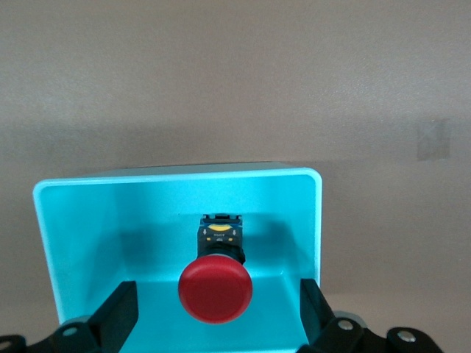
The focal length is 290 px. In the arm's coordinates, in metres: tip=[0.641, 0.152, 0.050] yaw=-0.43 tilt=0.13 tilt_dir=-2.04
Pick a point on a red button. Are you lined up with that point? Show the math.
Red button: at (215, 287)
Spot straight below the gripper: (219, 287)
Offset right in the image ≈ 0.000 m
Offset up in the image ≈ 0.013 m
Image right, in the arm's axes = (cos(yaw), sin(yaw)) = (cos(-0.43), sin(-0.43)) = (0.909, -0.417)
Image up, in the arm's axes = (-sin(yaw), cos(yaw)) = (0.417, 0.909)
Move = offset right * image right + offset up * image up = 0.000 * (0.909, -0.417) + 0.013 * (0.417, 0.909) = (0.005, 0.012) m
Target = tip + move = (0.641, 0.152) + (0.005, 0.012) = (0.646, 0.164) m
Distance to move = sqrt(0.005^2 + 0.012^2) = 0.013 m
Lined up (within 0.02 m)? 0.013 < 0.02, so yes
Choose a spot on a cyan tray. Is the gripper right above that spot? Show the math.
Cyan tray: at (176, 191)
Spot straight below the gripper: (219, 287)
Offset right in the image ≈ -0.034 m
Offset up in the image ≈ 0.043 m
Image right, in the arm's axes = (cos(yaw), sin(yaw)) = (cos(-0.43), sin(-0.43)) = (0.909, -0.417)
Image up, in the arm's axes = (-sin(yaw), cos(yaw)) = (0.417, 0.909)
Move = offset right * image right + offset up * image up = -0.034 * (0.909, -0.417) + 0.043 * (0.417, 0.909) = (-0.013, 0.053) m
Target = tip + move = (0.641, 0.152) + (-0.013, 0.053) = (0.628, 0.205) m
Distance to move = sqrt((-0.013)^2 + 0.053^2) = 0.055 m
Lined up (within 0.02 m)? 0.055 >= 0.02, so no
